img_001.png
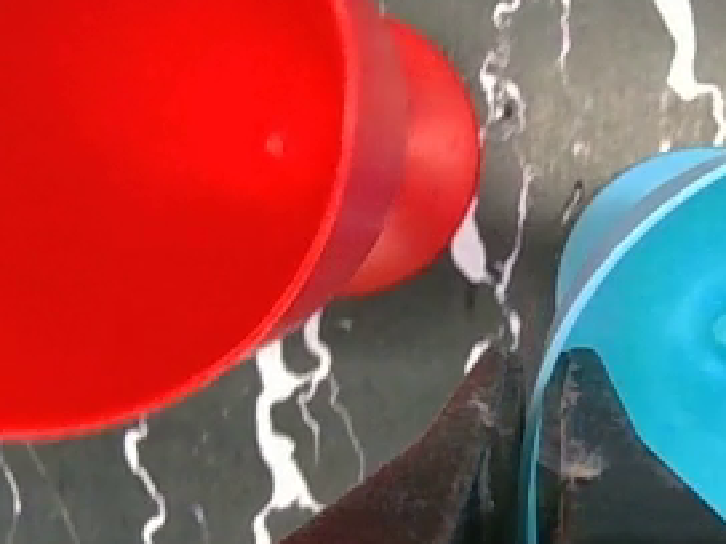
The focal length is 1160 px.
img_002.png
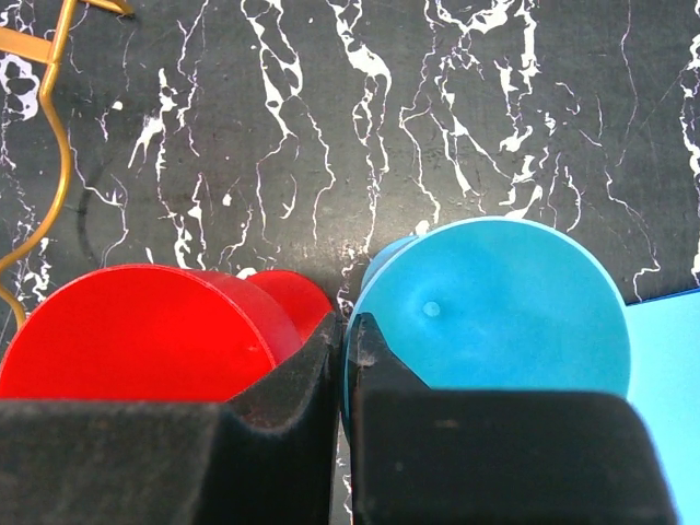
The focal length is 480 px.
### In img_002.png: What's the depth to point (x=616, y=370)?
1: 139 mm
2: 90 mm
1

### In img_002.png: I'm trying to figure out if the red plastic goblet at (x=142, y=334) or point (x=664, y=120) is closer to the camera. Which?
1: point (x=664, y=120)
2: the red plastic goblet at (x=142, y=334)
2

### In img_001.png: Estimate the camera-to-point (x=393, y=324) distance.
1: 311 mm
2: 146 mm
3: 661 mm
1

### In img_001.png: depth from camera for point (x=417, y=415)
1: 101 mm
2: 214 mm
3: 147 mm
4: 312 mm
4

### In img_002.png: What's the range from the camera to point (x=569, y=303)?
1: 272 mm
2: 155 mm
2

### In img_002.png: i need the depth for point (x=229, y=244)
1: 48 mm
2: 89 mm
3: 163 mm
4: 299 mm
4

